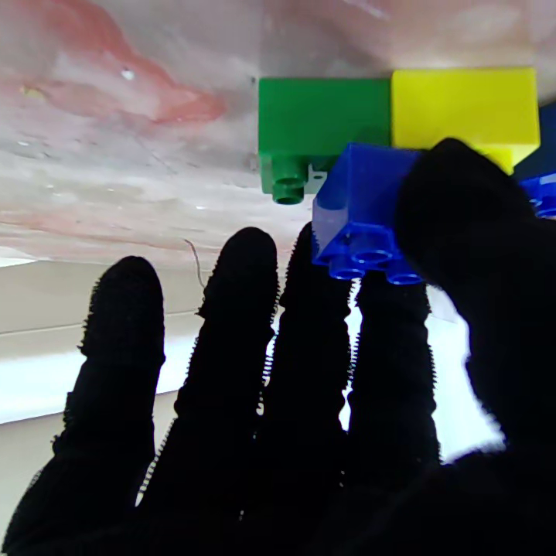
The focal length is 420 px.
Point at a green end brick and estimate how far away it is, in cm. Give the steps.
Pixel: (323, 114)
Edges: (259, 141), (390, 141)
Apparent size = 390 - 259 = 131 px
Physical size: about 3.2 cm
Depth = focal length * physical size / apparent size = 420 * 3.2 / 131 = 10.3 cm
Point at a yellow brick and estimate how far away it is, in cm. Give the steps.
Pixel: (468, 104)
Edges: (392, 123), (538, 120)
Apparent size = sqrt((538 - 392)^2 + (123 - 120)^2) = 146 px
Physical size: about 3.4 cm
Depth = focal length * physical size / apparent size = 420 * 3.4 / 146 = 9.8 cm
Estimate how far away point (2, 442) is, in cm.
35.8
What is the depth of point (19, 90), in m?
0.109
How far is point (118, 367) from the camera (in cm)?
11.5
